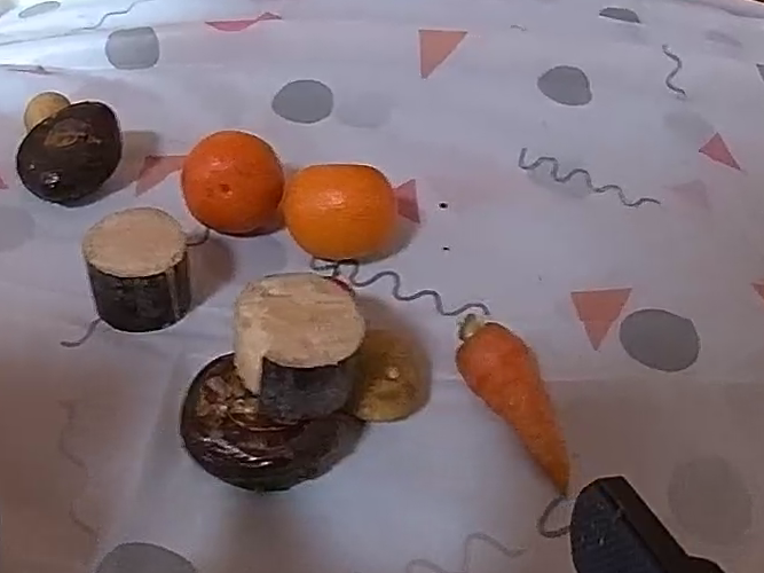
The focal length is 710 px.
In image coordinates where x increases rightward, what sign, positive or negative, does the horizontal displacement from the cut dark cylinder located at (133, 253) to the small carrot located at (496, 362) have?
Positive
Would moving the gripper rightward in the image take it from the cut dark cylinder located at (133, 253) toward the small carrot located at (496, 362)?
Yes
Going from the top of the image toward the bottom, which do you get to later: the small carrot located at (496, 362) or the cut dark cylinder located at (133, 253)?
The small carrot
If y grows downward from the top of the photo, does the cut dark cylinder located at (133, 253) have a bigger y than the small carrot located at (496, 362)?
No
